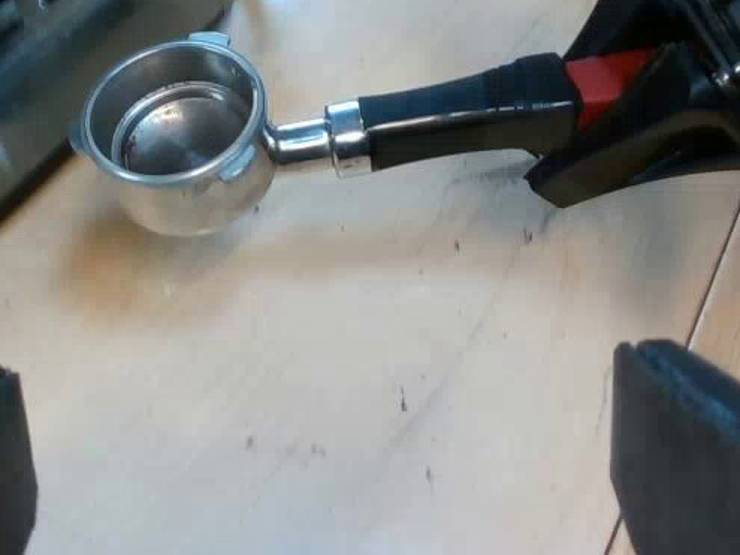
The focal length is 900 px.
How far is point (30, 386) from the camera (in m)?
0.325
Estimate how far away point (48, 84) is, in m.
0.354
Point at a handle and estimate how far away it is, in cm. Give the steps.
Pixel: (520, 105)
Endpoints: (369, 142), (578, 95)
Span in the image = √((578 - 369)² + (142 - 95)²) = 214 px
Actual span ≈ 6.9 cm
Distance = focal length · actual span / span in the image = 900 · 6.9 / 214 = 29.0 cm
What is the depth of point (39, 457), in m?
0.310
